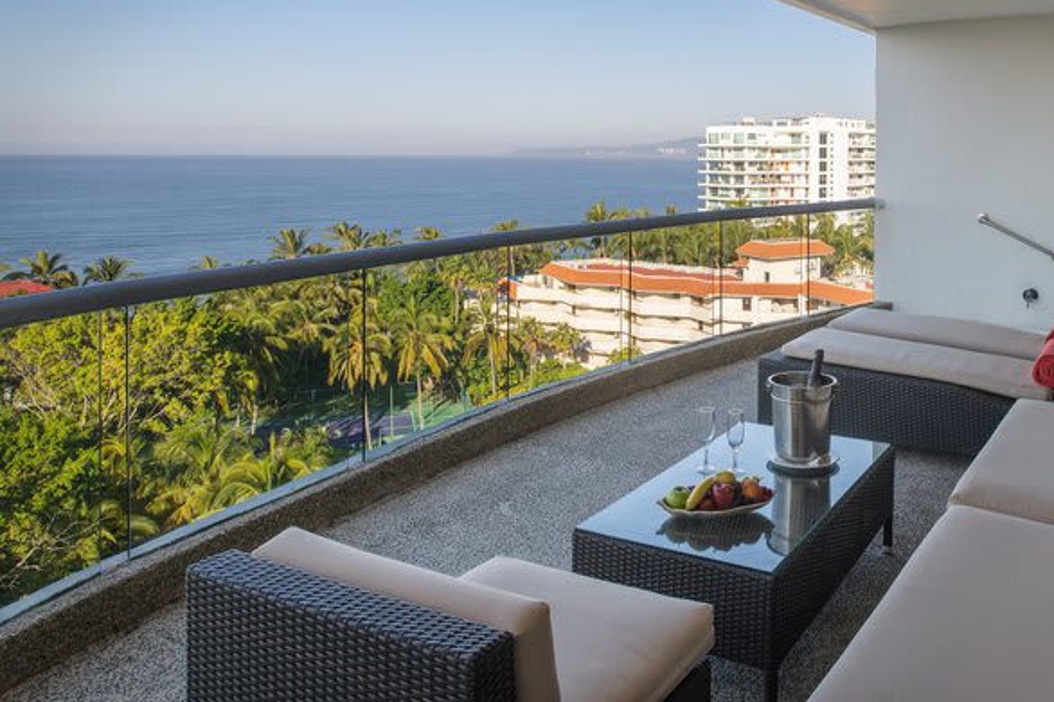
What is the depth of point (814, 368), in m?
3.162
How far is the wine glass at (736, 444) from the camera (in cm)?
305.9
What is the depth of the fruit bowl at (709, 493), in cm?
272.3
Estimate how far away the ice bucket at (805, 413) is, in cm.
313.1
